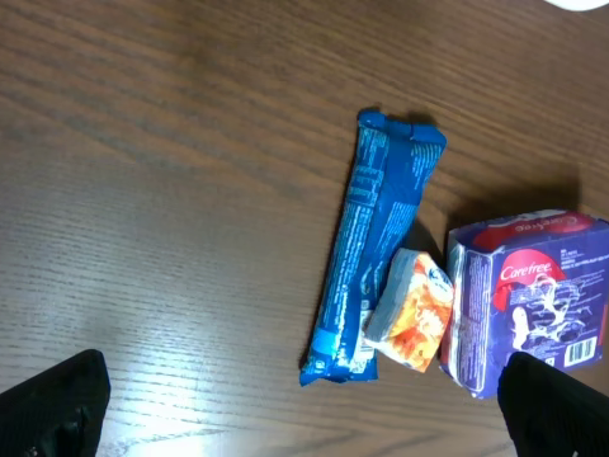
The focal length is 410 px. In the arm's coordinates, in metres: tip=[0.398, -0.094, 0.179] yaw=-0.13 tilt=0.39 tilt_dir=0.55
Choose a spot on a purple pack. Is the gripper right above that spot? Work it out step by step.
Purple pack: pixel (530, 260)
Where the gripper would land: (211, 223)
Offset right in the image ~ 0.205 m
Offset up in the image ~ -0.025 m
Image right, in the arm's axes = (cos(yaw), sin(yaw)) = (cos(-0.13), sin(-0.13)) = (0.992, -0.130)
Image up, in the arm's axes = (-sin(yaw), cos(yaw)) = (0.130, 0.992)
Move = offset right * image right + offset up * image up = 0.205 * (0.992, -0.130) + (-0.025) * (0.130, 0.992) = (0.200, -0.051) m
Goal = tip + move = (0.398, -0.094) + (0.200, -0.051) = (0.598, -0.145) m
Length of the move = sqrt(0.200**2 + (-0.051)**2) = 0.206 m
Lined up (within 0.02 m)? 0.206 >= 0.02, so no
